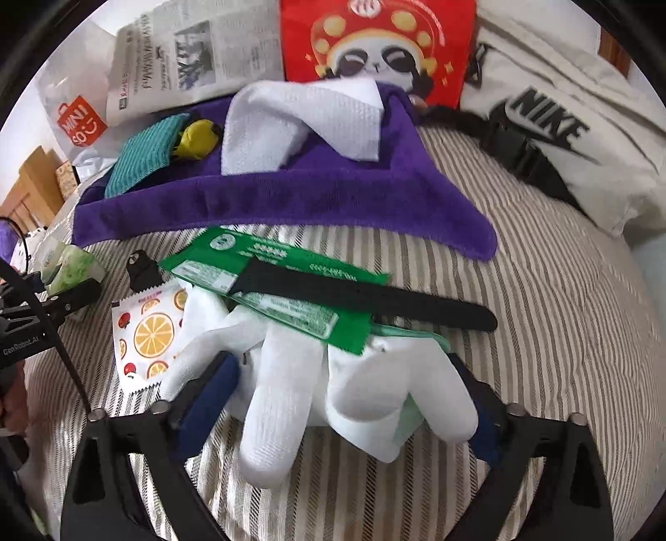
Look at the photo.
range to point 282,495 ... 81mm
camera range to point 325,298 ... 116mm
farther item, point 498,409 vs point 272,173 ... point 272,173
